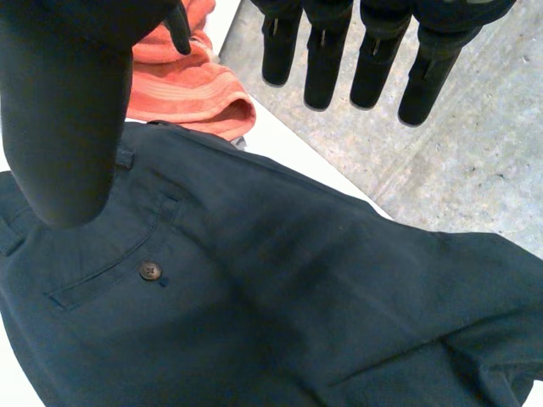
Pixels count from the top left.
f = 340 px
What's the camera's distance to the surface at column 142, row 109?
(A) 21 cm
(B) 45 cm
B
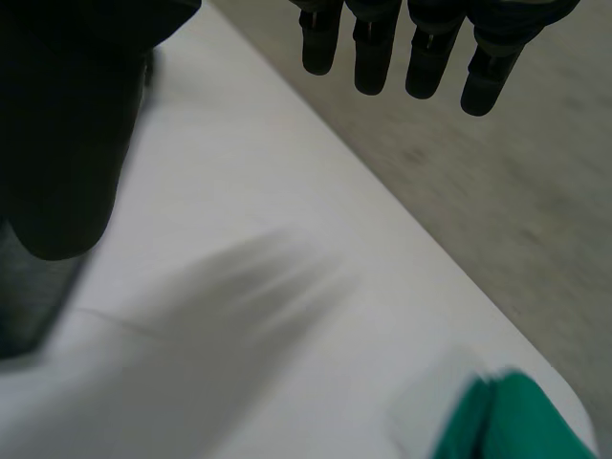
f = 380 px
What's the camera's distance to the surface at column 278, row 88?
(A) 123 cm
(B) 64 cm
B
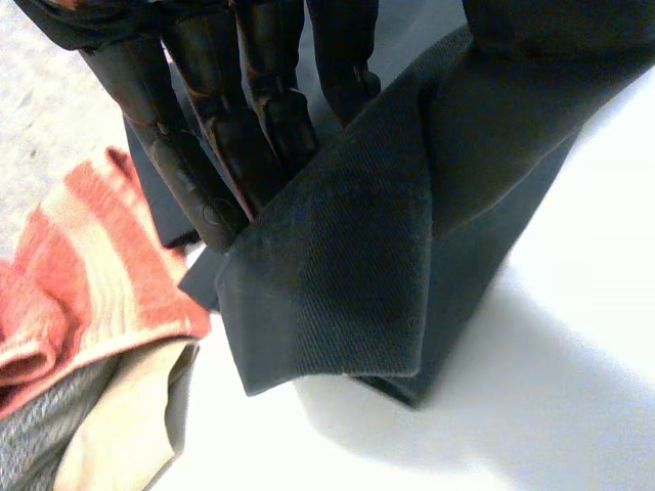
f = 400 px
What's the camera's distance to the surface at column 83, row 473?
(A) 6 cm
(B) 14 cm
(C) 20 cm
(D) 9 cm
C
